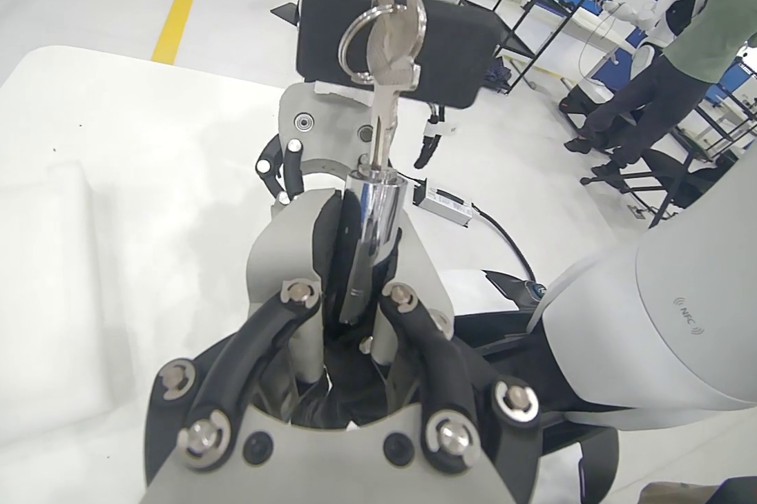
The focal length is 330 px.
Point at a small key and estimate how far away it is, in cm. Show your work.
Position in the image: (396, 39)
Opposite edges: (370, 72), (418, 79)
Apparent span = √((418 - 370)² + (79 - 72)²) = 49 px
Actual span ≈ 1.5 cm
Depth = focal length · actual span / apparent span = 330 · 1.5 / 49 = 10.1 cm
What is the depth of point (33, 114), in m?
0.41
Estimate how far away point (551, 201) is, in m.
1.99
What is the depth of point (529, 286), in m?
0.92
